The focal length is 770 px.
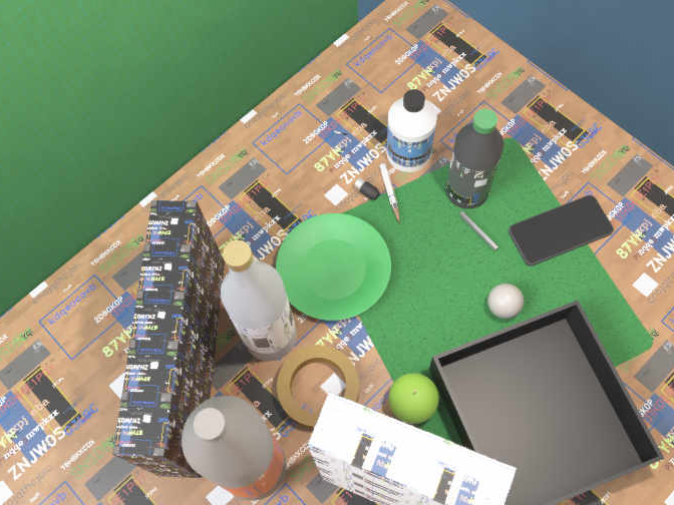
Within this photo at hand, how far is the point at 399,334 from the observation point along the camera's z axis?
1082mm

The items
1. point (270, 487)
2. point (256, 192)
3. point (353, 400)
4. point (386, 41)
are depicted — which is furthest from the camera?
point (386, 41)

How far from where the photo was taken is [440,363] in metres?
1.033

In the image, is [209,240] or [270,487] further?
[209,240]

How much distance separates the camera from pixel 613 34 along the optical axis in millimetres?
2004

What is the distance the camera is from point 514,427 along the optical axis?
3.356ft

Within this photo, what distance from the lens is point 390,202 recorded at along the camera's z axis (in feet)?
3.791

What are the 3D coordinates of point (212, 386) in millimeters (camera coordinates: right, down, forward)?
(-173, 186, 1064)

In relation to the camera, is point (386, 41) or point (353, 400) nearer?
point (353, 400)

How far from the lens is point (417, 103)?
1.056 m

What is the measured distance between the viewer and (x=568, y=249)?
43.83 inches

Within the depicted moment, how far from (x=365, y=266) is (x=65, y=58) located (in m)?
0.518

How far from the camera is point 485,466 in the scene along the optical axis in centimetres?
72.7

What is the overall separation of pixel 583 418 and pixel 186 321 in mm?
538

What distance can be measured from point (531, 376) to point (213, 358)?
1.438 ft

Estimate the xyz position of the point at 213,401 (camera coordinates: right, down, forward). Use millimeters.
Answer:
(-130, 157, 806)

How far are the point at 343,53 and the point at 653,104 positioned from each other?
101.0cm

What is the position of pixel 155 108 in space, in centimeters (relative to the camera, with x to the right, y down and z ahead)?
(-31.0, -24.7, 131.3)

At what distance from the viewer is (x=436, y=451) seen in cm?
73.4

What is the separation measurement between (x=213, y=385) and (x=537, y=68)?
0.716 metres

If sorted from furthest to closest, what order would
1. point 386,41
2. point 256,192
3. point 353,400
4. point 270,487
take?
point 386,41 > point 256,192 > point 353,400 > point 270,487

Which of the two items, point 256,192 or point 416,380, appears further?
point 256,192

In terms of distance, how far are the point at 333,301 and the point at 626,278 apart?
0.420 metres
